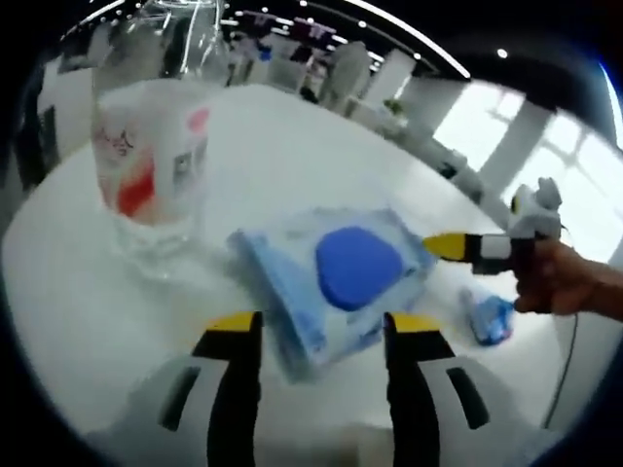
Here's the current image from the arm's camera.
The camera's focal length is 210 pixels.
What's the z-distance of the spot at pixel (x=345, y=399) from the camera, in millimeters? About 102 mm
Can you tell how much farther the camera is from the spot at pixel (x=247, y=315) than from the spot at pixel (x=216, y=356), in millimeters? About 32 mm
Estimate depth: the spot at pixel (x=346, y=99). Answer in millimeters. About 2076 mm
Which one is more in the foreground, the spot at pixel (x=322, y=382) or the spot at pixel (x=314, y=301)? The spot at pixel (x=322, y=382)
What's the camera depth reading for the spot at pixel (x=245, y=254), in millimeters? About 136 mm
